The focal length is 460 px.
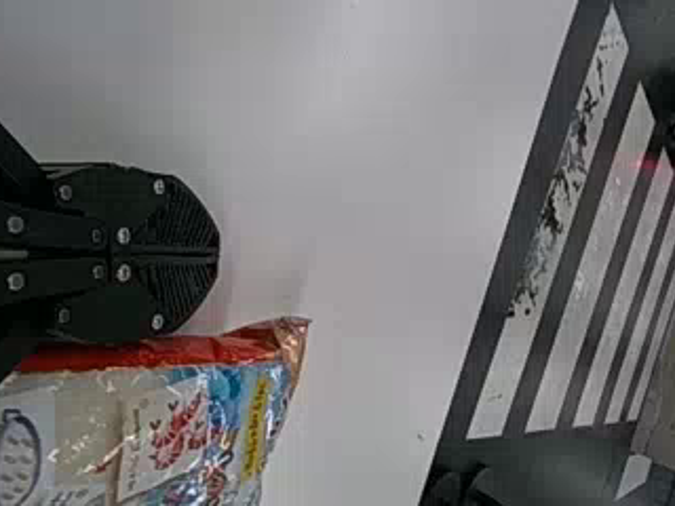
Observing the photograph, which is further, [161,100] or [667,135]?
[667,135]

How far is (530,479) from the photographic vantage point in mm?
2957

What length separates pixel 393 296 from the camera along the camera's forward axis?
316 mm

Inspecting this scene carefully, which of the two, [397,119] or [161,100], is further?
[397,119]

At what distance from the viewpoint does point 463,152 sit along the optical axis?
332mm

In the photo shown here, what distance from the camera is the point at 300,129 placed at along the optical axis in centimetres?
23.7

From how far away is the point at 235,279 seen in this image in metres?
0.23

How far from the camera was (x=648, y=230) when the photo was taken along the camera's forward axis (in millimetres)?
3612

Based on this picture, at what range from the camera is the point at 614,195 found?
283.1cm

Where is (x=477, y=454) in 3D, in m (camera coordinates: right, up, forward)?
(0.713, -1.025, 2.292)

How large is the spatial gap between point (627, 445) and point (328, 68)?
6.21 metres

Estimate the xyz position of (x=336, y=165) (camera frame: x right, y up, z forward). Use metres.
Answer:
(0.000, 0.049, 0.258)

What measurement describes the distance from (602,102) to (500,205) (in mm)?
2496

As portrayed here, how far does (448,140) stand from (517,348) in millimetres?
2262

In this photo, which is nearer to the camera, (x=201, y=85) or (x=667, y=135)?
(x=201, y=85)

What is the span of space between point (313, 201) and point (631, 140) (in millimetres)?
3281

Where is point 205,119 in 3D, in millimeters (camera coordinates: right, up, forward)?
(-58, 59, 204)

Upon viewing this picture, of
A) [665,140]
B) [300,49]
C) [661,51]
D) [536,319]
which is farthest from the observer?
[665,140]

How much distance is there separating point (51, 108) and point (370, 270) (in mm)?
188

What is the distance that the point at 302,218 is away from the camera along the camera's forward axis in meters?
0.25

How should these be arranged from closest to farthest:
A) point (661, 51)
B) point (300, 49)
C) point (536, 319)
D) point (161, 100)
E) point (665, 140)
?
point (161, 100)
point (300, 49)
point (536, 319)
point (661, 51)
point (665, 140)

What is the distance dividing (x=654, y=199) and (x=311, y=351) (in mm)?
4172

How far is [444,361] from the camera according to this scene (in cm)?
37.9
